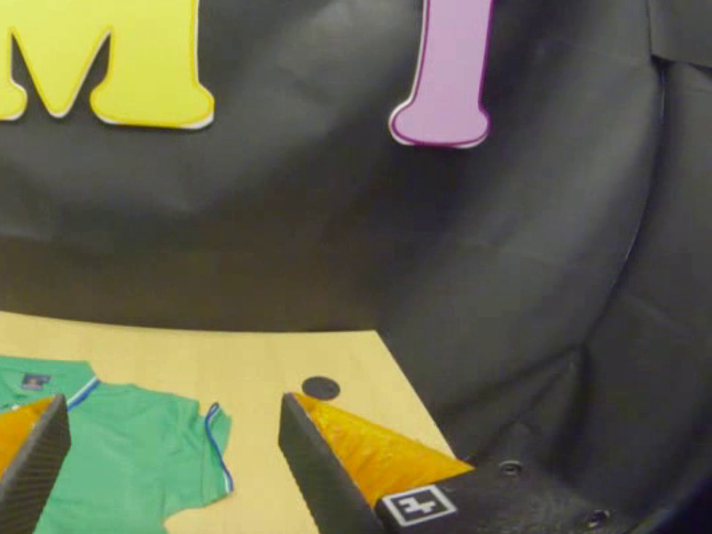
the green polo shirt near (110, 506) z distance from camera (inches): 12.2
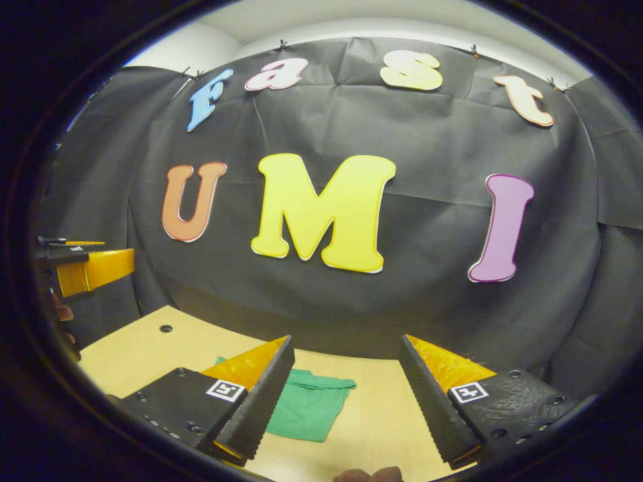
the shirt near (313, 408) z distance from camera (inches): 14.1
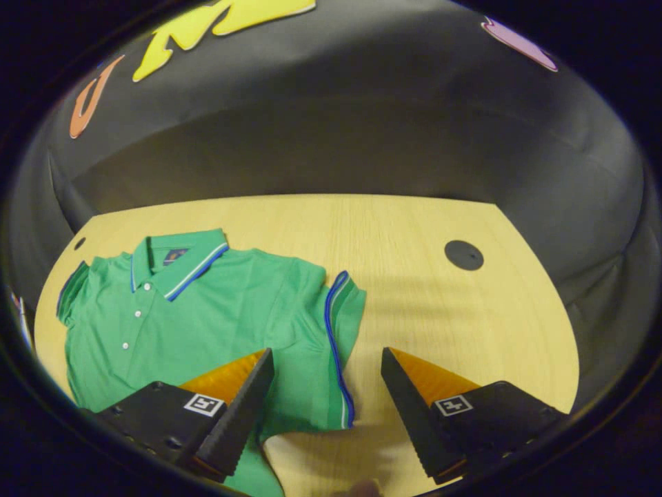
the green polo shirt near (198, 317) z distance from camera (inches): 6.9
